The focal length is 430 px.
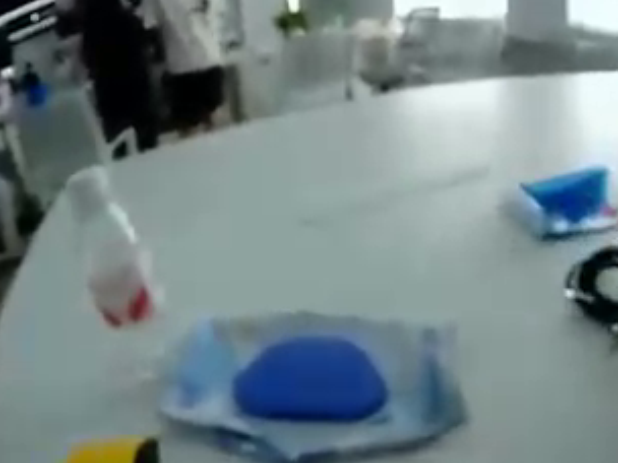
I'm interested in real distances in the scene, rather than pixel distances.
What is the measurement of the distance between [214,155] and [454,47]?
222.1cm

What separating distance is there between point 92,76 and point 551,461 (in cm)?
280.8

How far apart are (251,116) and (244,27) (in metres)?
2.975

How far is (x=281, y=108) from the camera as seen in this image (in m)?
2.215

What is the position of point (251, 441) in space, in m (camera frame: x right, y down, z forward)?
(-0.044, 0.137, 0.262)

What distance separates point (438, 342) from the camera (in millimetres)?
292

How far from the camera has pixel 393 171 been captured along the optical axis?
24.94 inches

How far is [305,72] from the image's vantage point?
2173mm

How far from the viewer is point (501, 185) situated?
54.5 centimetres

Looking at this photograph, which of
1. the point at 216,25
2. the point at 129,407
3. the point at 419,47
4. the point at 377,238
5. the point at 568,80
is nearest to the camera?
the point at 129,407

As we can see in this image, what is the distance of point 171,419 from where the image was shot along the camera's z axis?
0.297 metres

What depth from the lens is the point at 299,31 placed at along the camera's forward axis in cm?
333.7

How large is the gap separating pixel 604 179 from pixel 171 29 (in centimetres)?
248.7

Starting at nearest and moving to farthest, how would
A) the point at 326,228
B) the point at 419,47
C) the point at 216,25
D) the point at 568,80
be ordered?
the point at 326,228 < the point at 568,80 < the point at 216,25 < the point at 419,47

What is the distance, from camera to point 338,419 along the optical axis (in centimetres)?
26.9

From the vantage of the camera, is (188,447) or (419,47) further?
(419,47)

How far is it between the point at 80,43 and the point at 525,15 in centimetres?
301.2

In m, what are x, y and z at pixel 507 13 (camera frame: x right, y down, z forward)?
(1.400, -1.702, 2.724)

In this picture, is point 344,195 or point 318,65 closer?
point 344,195

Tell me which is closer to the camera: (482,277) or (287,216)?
(482,277)

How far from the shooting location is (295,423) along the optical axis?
0.274 meters

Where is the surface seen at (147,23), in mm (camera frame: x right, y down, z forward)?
(-1031, -1239, 2268)

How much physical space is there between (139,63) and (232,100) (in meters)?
0.796
